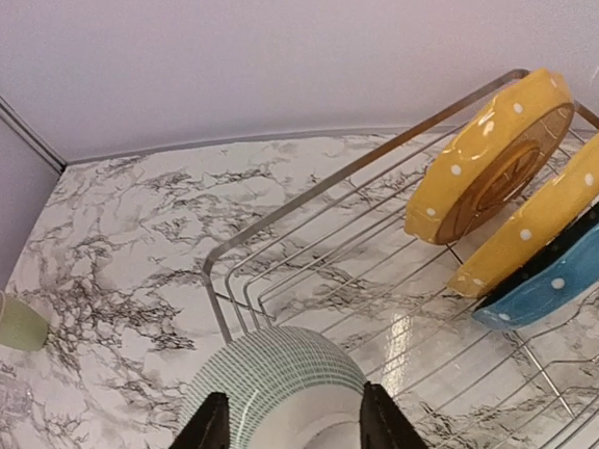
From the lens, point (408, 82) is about 42 centimeters away.
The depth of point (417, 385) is 30 centimeters.
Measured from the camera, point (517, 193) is 33 centimeters away.
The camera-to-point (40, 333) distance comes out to 46 centimeters.
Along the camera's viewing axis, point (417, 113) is 46 centimeters out.
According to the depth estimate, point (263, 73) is 46 centimeters from the camera.
